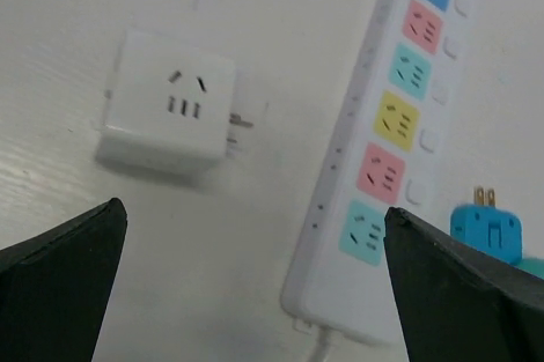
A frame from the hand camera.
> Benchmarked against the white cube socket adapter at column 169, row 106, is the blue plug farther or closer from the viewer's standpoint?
farther
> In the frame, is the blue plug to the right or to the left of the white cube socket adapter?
right
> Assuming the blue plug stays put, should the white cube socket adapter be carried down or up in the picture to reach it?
down
